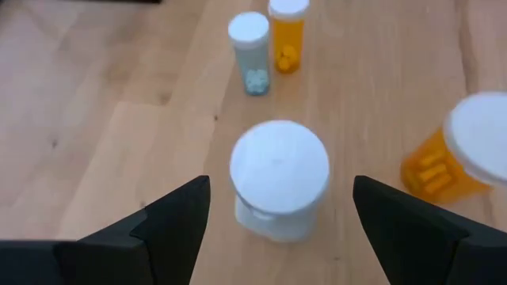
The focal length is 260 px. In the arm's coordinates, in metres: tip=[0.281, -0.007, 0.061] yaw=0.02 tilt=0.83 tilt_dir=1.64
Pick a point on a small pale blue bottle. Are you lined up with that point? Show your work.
Small pale blue bottle: pixel (249, 51)
Where the gripper would land if lowered straight down: (278, 190)
Gap right in the picture ≈ -0.015 m
Gap up in the picture ≈ 0.094 m
Picture right, in the arm's axes = (cos(yaw), sin(yaw)) = (cos(0.02), sin(0.02)) = (1.000, 0.020)
Picture up, in the arm's axes = (-sin(yaw), cos(yaw)) = (-0.020, 1.000)
Move = gap right × picture right + gap up × picture up = -0.015 × (1.000, 0.020) + 0.094 × (-0.020, 1.000) = (-0.017, 0.094) m
New position = tip + move = (0.281, -0.007) + (-0.017, 0.094) = (0.264, 0.087) m
Length of the move = √((-0.017)² + 0.094²) = 0.096 m
Lined up (within 0.02 m)? 0.096 ≥ 0.02, so no
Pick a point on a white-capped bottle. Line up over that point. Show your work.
White-capped bottle: pixel (279, 178)
Where the gripper would land if lowered straight down: (278, 190)
Gap right in the picture ≈ -0.001 m
Gap up in the picture ≈ -0.001 m
Picture right, in the arm's axes = (cos(yaw), sin(yaw)) = (cos(0.02), sin(0.02)) = (1.000, 0.020)
Picture up, in the arm's axes = (-sin(yaw), cos(yaw)) = (-0.020, 1.000)
Move = gap right × picture right + gap up × picture up = -0.001 × (1.000, 0.020) + (-0.001) × (-0.020, 1.000) = (-0.001, -0.001) m
New position = tip + move = (0.281, -0.007) + (-0.001, -0.001) = (0.280, -0.008) m
Length of the move = √((-0.001)² + (-0.001)²) = 0.001 m
Already lined up (within 0.02 m)? 0.001 < 0.02, so yes
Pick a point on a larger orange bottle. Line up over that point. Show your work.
Larger orange bottle: pixel (451, 161)
Where the gripper would land if lowered straight down: (278, 190)
Gap right in the picture ≈ 0.083 m
Gap up in the picture ≈ 0.015 m
Picture right, in the arm's axes = (cos(yaw), sin(yaw)) = (cos(0.02), sin(0.02)) = (1.000, 0.020)
Picture up, in the arm's axes = (-sin(yaw), cos(yaw)) = (-0.020, 1.000)
Move = gap right × picture right + gap up × picture up = 0.083 × (1.000, 0.020) + 0.015 × (-0.020, 1.000) = (0.083, 0.017) m
New position = tip + move = (0.281, -0.007) + (0.083, 0.017) = (0.364, 0.010) m
Length of the move = √(0.083² + 0.017²) = 0.085 m
Already lined up (within 0.02 m)? 0.085 ≥ 0.02, so no
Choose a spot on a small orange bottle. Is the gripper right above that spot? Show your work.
Small orange bottle: pixel (288, 32)
Where the gripper would land if lowered straight down: (278, 190)
Gap right in the picture ≈ 0.011 m
Gap up in the picture ≈ 0.117 m
Picture right, in the arm's axes = (cos(yaw), sin(yaw)) = (cos(0.02), sin(0.02)) = (1.000, 0.020)
Picture up, in the arm's axes = (-sin(yaw), cos(yaw)) = (-0.020, 1.000)
Move = gap right × picture right + gap up × picture up = 0.011 × (1.000, 0.020) + 0.117 × (-0.020, 1.000) = (0.009, 0.117) m
New position = tip + move = (0.281, -0.007) + (0.009, 0.117) = (0.290, 0.110) m
Length of the move = √(0.009² + 0.117²) = 0.117 m
Lined up (within 0.02 m)? 0.117 ≥ 0.02, so no
